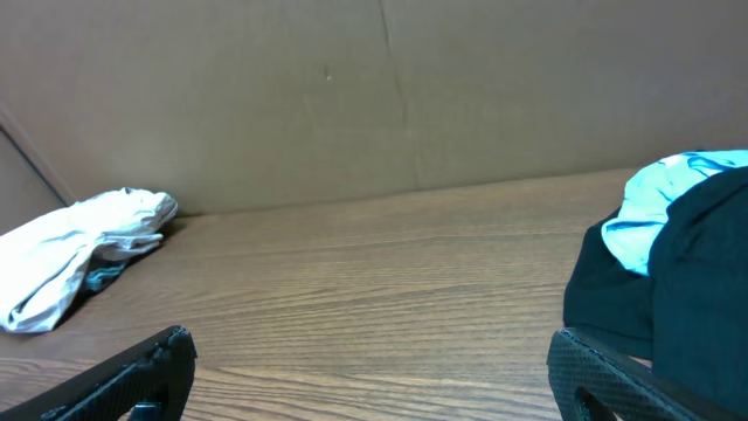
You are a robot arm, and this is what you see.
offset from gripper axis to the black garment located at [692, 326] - Right: 22.7 cm; down: 11.5 cm.
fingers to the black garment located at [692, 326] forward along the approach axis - 13.7 cm.
